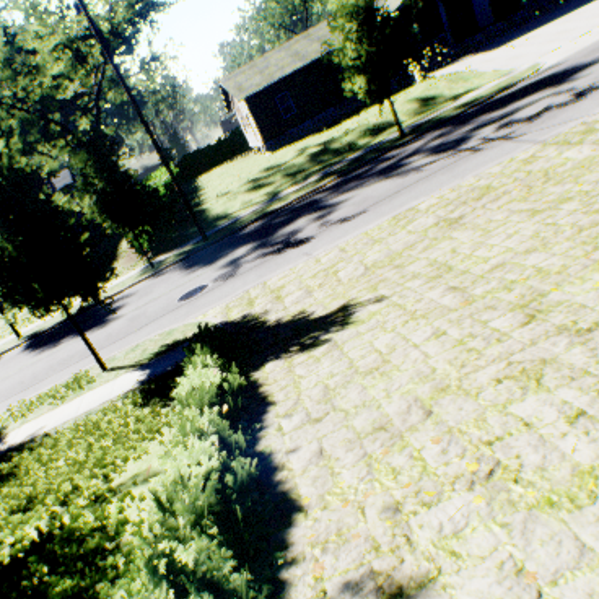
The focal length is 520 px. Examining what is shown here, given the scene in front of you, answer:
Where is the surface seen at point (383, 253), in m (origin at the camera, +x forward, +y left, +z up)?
(11.64, -1.73, 0.95)

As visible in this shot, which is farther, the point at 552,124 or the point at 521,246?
the point at 552,124

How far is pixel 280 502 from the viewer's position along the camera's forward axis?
15.6 ft

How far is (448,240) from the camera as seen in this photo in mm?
10651

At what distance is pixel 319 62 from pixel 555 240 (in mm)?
34805

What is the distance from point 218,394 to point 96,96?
2604cm

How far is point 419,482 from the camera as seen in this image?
4.25 metres

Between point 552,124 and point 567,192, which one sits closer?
point 567,192

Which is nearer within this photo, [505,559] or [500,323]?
[505,559]

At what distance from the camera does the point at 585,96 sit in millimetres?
16128

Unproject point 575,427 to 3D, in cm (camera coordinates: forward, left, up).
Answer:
(416, -204, -98)

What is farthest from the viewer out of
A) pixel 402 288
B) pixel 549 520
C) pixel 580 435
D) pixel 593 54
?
pixel 593 54

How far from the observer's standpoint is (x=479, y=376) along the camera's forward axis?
5410 mm

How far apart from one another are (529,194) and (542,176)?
89 cm

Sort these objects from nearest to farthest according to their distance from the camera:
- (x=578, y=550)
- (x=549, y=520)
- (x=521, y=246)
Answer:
(x=578, y=550)
(x=549, y=520)
(x=521, y=246)

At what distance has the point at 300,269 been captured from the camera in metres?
13.2

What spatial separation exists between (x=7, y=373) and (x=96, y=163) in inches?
366

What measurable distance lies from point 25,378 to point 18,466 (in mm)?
7724

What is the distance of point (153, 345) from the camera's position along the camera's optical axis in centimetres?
1264

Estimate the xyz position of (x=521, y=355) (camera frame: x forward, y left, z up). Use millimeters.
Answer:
(5462, -2160, -581)

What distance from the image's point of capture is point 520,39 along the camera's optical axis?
3213 centimetres

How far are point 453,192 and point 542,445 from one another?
10037 millimetres

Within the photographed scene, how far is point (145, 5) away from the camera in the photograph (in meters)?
26.9
